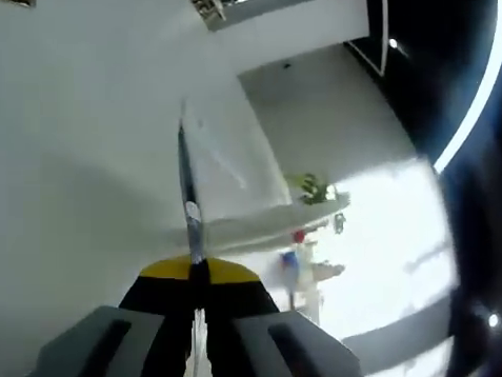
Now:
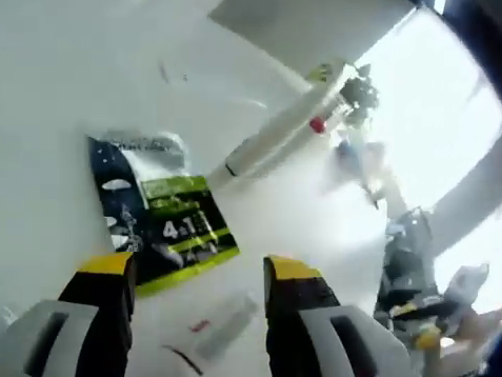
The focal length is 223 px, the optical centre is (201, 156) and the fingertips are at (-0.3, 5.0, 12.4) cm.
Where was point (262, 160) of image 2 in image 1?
[238, 244]
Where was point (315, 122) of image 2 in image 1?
[298, 233]
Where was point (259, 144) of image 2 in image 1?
[245, 231]
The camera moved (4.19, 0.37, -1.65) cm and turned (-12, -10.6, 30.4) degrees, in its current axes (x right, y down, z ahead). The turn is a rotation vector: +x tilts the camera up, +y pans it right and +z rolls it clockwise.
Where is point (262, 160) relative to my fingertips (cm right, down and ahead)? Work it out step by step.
Match in image 1: (238, 244)
Lens distortion: too large to triangulate
Estimated depth ≈ 21.1 cm
Right of the camera = (x - centre x) × depth / focal length = (262 - 201) × 21.1 / 223 = 5.8 cm
Down from the camera = (y - centre y) × depth / focal length = (160 - 156) × 21.1 / 223 = 0.4 cm
Offset = (right, down, depth) - fingertips = (5.8, 0.4, 21.1) - (-0.3, 5.0, 12.4) = (6.1, -4.6, 8.7) cm
Is that point where the fingertips would close? no
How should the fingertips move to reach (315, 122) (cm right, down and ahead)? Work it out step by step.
Match in image 1: (298, 233)
Lens distortion: too large to triangulate
Estimated depth ≈ 20.7 cm
Right of the camera ≈ 11.7 cm
Down from the camera ≈ -3.5 cm
Offset = (right, down, depth) - fingertips = (11.7, -3.5, 20.7) - (-0.3, 5.0, 12.4) = (12.0, -8.5, 8.3) cm
Is that point where the fingertips would close? no
